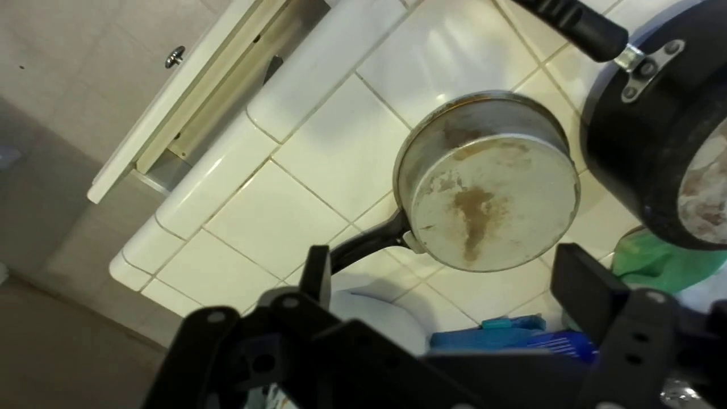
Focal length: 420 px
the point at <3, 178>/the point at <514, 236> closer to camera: the point at <514, 236>
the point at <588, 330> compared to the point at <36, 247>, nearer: the point at <588, 330>
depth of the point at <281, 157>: 38.3 cm
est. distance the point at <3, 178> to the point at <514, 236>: 185.8 cm
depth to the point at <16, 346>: 205.9 cm
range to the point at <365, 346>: 8.9 cm
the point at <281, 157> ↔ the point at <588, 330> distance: 30.2 cm
